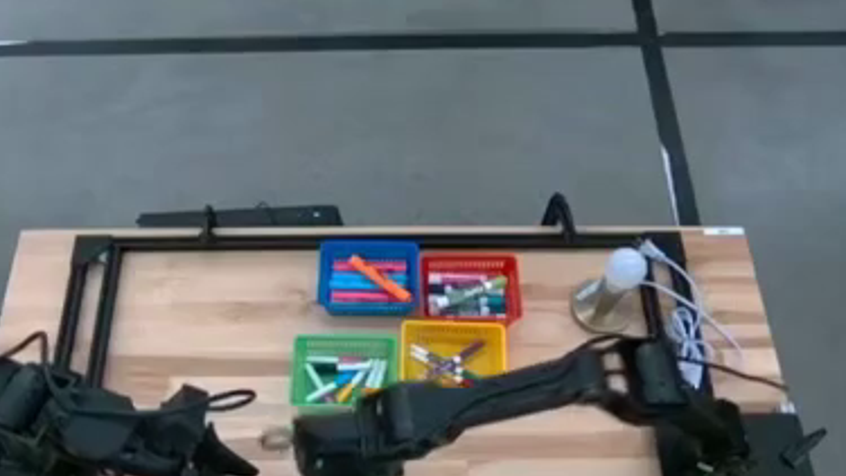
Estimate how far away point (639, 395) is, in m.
0.71
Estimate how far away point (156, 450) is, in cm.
70.6
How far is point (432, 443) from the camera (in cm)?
75.4
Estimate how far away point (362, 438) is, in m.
0.77
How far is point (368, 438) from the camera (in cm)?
77.4
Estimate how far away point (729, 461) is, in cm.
90.1
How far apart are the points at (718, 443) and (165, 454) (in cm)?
65.3
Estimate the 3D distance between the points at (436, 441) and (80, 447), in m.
0.34
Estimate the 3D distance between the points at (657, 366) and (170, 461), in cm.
49.2
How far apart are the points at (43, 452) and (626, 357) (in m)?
0.70
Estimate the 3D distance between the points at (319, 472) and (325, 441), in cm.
9.2
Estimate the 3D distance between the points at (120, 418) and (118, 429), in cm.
1.0
